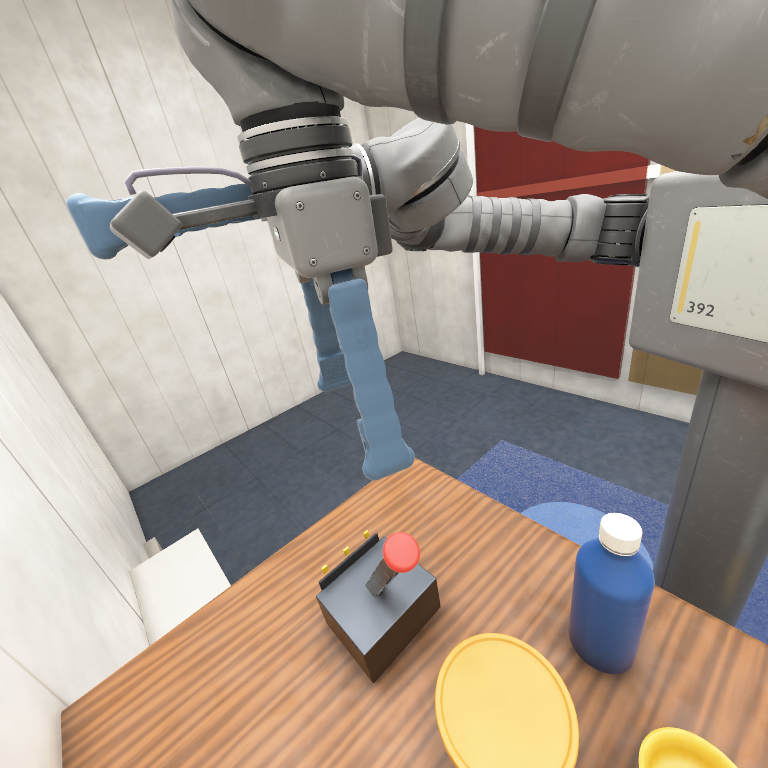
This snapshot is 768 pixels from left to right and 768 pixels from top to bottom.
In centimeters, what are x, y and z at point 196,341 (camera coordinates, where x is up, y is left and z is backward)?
(26.9, 118.7, -231.0)

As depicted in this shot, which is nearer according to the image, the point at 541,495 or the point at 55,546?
the point at 55,546

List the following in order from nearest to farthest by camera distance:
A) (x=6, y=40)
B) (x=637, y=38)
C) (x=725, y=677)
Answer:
(x=637, y=38)
(x=725, y=677)
(x=6, y=40)

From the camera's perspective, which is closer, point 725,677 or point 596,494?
point 725,677

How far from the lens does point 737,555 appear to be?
635 mm

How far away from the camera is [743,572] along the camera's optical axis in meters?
0.65

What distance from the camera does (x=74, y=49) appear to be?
5.486 feet

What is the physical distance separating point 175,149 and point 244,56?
2410mm

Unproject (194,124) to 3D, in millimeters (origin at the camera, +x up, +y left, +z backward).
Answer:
(1447, 1057, -2035)

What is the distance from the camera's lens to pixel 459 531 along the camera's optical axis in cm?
58.3

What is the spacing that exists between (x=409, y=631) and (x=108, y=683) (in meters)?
0.39

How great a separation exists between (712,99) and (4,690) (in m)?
0.69

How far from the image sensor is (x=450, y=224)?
0.64 m

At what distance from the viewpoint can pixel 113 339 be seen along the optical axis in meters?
2.03

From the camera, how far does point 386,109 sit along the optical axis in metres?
2.55

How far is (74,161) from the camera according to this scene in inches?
69.24

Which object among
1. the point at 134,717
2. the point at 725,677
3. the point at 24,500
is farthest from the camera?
the point at 24,500

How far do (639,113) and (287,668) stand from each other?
0.59 meters

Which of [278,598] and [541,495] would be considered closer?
[278,598]

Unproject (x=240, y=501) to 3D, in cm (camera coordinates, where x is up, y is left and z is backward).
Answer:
(-64.7, 79.0, -201.0)

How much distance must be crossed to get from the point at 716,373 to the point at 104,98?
2614 mm

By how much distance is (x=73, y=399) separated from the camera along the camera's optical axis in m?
1.97

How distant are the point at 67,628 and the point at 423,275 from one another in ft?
9.20
